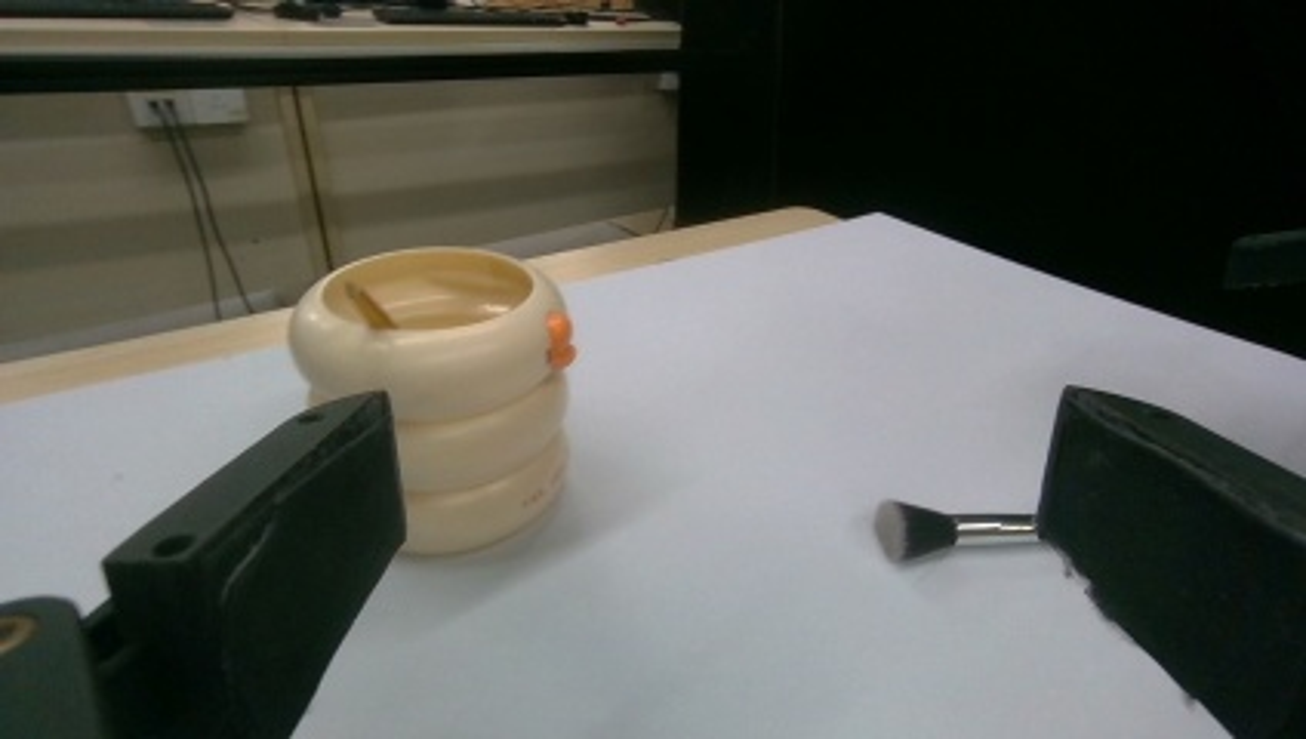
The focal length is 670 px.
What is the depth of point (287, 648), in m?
0.066
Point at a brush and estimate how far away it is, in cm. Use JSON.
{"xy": [919, 531], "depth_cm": 27.8}
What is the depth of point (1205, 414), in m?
0.397
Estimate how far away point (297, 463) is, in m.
0.070
